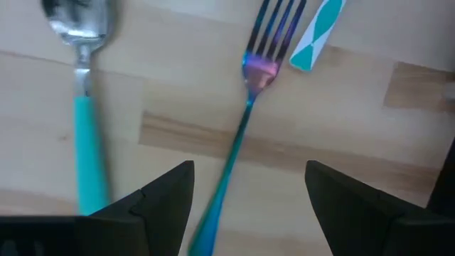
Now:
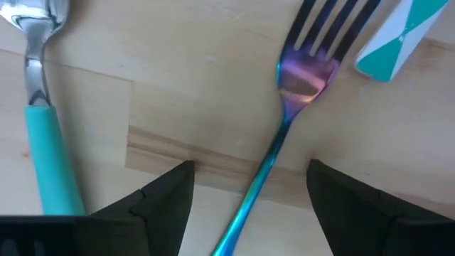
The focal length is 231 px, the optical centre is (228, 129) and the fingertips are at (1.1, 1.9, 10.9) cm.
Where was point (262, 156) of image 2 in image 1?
[236, 129]
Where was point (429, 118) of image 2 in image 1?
[341, 97]
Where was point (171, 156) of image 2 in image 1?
[173, 132]
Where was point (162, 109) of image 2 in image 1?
[166, 97]
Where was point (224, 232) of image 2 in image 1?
[210, 201]
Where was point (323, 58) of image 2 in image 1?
[270, 58]
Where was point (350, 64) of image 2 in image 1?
[287, 62]
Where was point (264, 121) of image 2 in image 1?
[235, 102]
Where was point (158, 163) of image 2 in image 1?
[163, 139]
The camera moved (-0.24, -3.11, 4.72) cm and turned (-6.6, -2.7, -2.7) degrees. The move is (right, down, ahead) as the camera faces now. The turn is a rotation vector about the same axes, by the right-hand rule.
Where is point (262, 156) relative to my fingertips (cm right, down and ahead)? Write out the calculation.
In image 1: (236, 129)
Lens distortion: small
Corrected for the turn = (236, 129) rotated by (6.6, 2.7, 2.7) degrees = (248, 103)
Disparity in y = 103 - 156 = -53 px
Pixels from centre = 103 - 129 = -26 px
Depth = (focal length * move down - pixels from centre * move ahead) / disparity = (231 * (-3.11) - (-26) * 4.72) / (-53) = (-718.41 - (-122.72)) / (-53) = -595.69 / (-53) = 11.2 cm
Right of the camera = (x - centre x) * depth / focal length = (262 - 228) * 11.2 / 231 = 1.6 cm
Down from the camera = (y - centre y) * depth / focal length = (156 - 129) * 11.2 / 231 = 1.3 cm
From the fingertips = (right, down, depth) - fingertips = (1.6, 1.3, 11.2) - (1.1, 1.9, 10.9) = (0.5, -0.6, 0.3) cm
Is that point where the fingertips would close? yes
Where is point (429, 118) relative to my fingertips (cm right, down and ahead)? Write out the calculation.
In image 1: (341, 97)
Lens distortion: small
Corrected for the turn = (341, 97) rotated by (6.6, 2.7, 2.7) degrees = (360, 74)
Disparity in x = 360 - 429 = -69 px
Pixels from centre = 360 - 228 = 132 px
Depth = (focal length * move right - pixels from centre * move ahead) / disparity = (231 * (-0.24) - 132 * 4.72) / (-69) = (-55.44 - 623.04) / (-69) = -678.48 / (-69) = 9.8 cm
Right of the camera = (x - centre x) * depth / focal length = (429 - 228) * 9.8 / 231 = 8.5 cm
Down from the camera = (y - centre y) * depth / focal length = (118 - 129) * 9.8 / 231 = -0.5 cm
From the fingertips = (right, down, depth) - fingertips = (8.5, -0.5, 9.8) - (1.1, 1.9, 10.9) = (7.4, -2.4, -1.1) cm
Is that point where the fingertips would close? no
